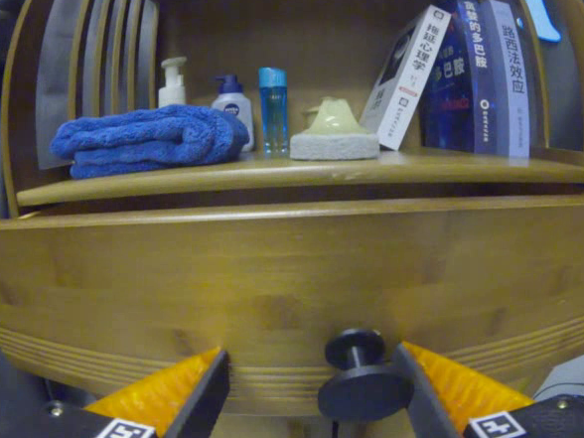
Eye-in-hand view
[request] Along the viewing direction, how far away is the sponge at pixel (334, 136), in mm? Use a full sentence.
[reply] The distance from the camera to the sponge at pixel (334, 136) is 231 mm.
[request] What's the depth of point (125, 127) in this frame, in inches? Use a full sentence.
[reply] The camera sees point (125, 127) at a depth of 9.5 in.
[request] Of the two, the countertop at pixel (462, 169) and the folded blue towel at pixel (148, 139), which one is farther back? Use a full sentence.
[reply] Of the countertop at pixel (462, 169) and the folded blue towel at pixel (148, 139), the one farther from the camera is the folded blue towel.
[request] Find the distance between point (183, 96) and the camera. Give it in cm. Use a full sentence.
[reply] Measured from the camera, point (183, 96) is 45.4 cm away.
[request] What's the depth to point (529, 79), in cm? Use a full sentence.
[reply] The camera sees point (529, 79) at a depth of 28.2 cm.
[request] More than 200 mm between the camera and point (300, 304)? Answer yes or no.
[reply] no
